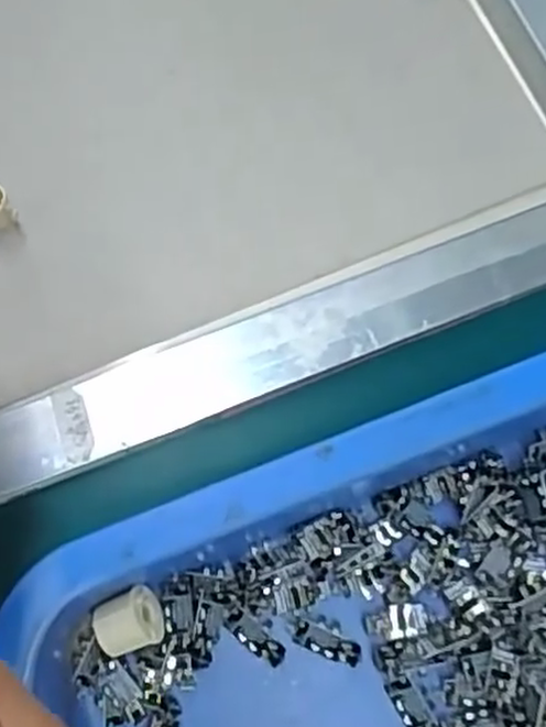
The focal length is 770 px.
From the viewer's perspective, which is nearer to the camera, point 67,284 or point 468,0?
point 67,284

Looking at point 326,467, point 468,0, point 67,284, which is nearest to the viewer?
point 326,467

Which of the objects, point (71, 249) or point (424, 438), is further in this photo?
point (71, 249)

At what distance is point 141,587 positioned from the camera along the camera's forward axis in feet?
0.936

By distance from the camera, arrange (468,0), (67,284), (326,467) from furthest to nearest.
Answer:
(468,0) > (67,284) > (326,467)

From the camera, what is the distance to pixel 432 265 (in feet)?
1.040

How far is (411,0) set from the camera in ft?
1.189

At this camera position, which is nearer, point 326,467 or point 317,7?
point 326,467

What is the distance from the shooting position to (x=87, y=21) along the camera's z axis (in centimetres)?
34.2

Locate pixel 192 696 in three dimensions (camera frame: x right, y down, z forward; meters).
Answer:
(-0.032, 0.118, 0.293)

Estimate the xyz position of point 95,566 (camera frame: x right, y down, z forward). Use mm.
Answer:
(-62, 68, 264)

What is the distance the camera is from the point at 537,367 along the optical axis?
0.981 ft

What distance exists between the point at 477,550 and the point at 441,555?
13 millimetres

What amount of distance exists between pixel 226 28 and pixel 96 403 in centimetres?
19.0

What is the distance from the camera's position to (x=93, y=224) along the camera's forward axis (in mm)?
326

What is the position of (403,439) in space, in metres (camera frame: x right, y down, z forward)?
(0.043, 0.025, 0.289)

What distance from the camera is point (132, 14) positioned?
345mm

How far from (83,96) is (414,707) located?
0.280m

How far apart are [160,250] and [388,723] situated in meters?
0.198

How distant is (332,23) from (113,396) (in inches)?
8.28

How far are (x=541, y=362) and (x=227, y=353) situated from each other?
11.2 cm

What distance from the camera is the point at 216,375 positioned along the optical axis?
0.299m

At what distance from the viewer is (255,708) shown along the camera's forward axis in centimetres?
29.8
